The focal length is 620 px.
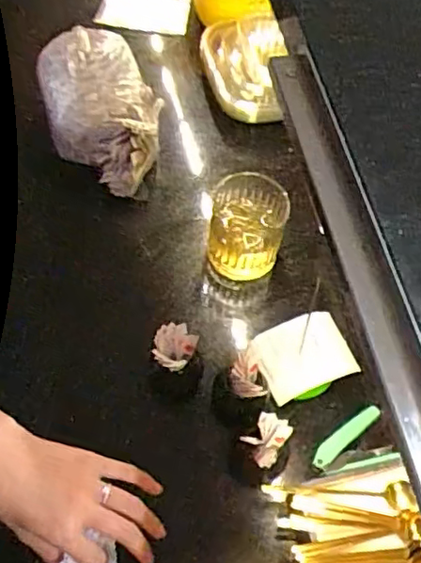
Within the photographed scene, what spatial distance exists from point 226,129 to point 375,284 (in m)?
0.476

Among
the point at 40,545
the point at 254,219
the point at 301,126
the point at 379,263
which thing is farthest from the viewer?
the point at 254,219

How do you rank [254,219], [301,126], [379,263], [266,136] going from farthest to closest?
1. [266,136]
2. [254,219]
3. [301,126]
4. [379,263]

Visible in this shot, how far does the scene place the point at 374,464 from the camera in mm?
604

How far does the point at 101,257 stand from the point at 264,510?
0.321 m

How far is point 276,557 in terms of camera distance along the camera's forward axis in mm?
595

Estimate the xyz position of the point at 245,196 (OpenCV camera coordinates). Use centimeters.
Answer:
(3.9, -9.4, 68.8)

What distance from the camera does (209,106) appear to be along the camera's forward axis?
2.606 ft

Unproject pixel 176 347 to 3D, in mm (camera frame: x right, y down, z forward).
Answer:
(-33, 63, 603)

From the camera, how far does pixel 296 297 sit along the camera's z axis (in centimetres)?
72.3

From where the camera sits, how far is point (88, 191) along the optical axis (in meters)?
0.720

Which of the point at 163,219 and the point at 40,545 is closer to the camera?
the point at 40,545

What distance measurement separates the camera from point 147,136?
0.695 m

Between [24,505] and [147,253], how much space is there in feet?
1.043

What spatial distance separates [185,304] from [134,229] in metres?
0.105

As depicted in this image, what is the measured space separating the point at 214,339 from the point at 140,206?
17.8 centimetres

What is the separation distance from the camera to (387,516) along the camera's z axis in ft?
1.903

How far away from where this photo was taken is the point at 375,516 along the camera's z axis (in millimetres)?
579

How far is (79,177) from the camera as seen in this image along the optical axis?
71.6 centimetres

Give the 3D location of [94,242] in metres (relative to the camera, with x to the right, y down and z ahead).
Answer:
(-0.131, -0.044, 0.713)

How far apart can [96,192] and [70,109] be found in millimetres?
94

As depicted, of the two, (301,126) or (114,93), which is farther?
(114,93)

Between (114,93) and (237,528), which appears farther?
(114,93)
